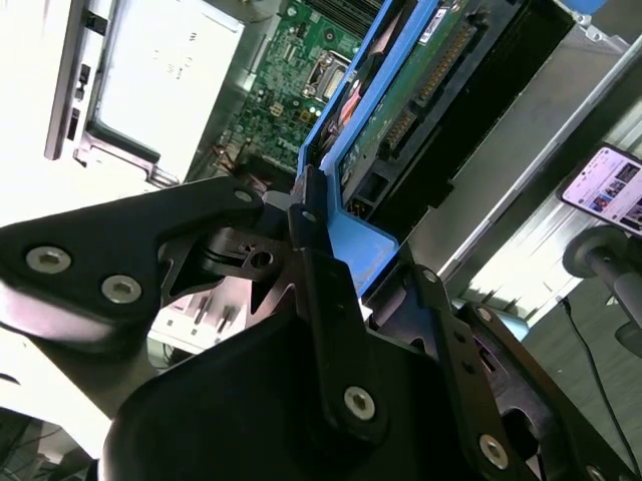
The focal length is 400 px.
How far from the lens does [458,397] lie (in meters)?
0.080

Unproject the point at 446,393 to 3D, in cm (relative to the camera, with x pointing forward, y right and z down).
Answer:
(8.2, 2.6, 3.2)

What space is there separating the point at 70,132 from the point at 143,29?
0.096 metres

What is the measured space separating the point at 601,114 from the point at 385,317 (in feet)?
0.831

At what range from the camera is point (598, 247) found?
51.8cm

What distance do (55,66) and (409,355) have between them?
305 mm

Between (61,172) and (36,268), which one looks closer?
(36,268)

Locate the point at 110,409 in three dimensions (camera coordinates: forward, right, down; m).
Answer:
(0.063, -0.034, 0.028)

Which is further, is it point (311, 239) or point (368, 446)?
point (311, 239)

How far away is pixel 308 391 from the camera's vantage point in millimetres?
69

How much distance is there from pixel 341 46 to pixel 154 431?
0.408m

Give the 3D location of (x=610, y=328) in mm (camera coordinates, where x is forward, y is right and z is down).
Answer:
(1741, 1288, 404)

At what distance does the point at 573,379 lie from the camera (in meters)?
1.892

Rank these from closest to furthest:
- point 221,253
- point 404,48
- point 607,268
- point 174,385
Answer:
point 174,385 < point 221,253 < point 404,48 < point 607,268

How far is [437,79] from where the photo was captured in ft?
0.402

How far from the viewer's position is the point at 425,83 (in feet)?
0.408

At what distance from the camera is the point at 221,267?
10.6 centimetres

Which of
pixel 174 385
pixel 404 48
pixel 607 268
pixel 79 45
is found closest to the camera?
pixel 174 385

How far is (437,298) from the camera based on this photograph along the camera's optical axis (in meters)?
0.120

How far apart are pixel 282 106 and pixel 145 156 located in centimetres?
16.9

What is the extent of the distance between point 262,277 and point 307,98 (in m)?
0.350

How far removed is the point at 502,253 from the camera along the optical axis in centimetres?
53.9

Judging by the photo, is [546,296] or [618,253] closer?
[618,253]
